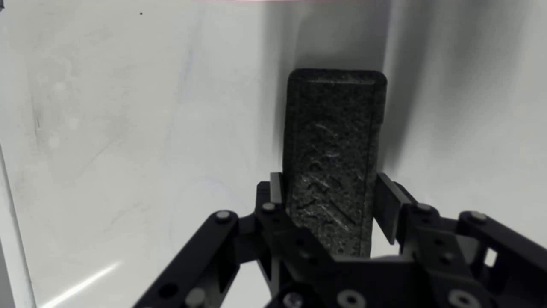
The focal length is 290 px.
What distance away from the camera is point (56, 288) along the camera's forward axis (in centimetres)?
23.1

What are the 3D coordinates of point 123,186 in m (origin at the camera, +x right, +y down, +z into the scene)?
(-0.103, 0.023, 0.207)

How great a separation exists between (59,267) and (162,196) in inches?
4.27

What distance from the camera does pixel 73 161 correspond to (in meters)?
0.212

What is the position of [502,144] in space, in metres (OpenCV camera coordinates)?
(0.129, -0.005, 0.162)

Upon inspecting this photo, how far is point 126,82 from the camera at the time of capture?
19.5cm

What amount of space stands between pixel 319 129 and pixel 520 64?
112 millimetres

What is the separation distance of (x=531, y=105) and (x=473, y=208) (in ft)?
0.207

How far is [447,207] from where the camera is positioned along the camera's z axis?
0.569 ft

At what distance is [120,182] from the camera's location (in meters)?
0.207

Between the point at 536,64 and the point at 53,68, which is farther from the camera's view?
the point at 53,68

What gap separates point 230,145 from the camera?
7.44 inches

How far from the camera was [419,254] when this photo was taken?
9.1cm

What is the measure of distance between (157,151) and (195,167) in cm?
2.8

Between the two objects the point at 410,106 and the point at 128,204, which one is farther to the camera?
the point at 128,204

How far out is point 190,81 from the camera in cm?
18.5
